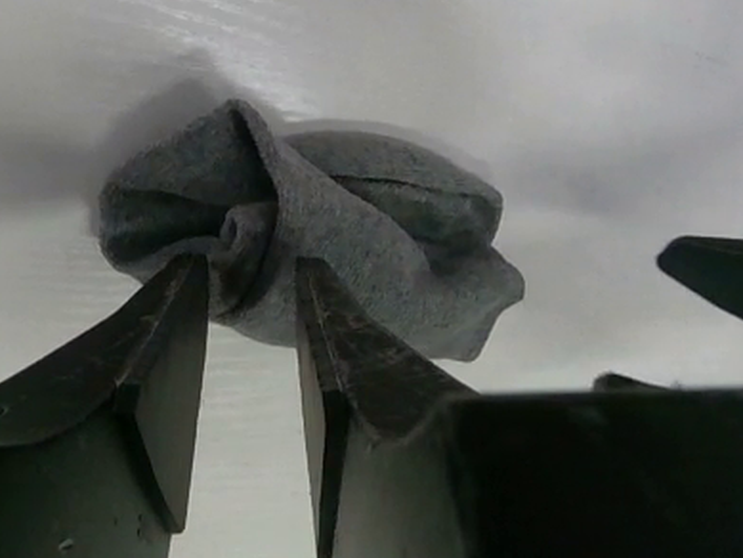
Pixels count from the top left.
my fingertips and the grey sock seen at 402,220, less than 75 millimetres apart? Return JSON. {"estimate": true}
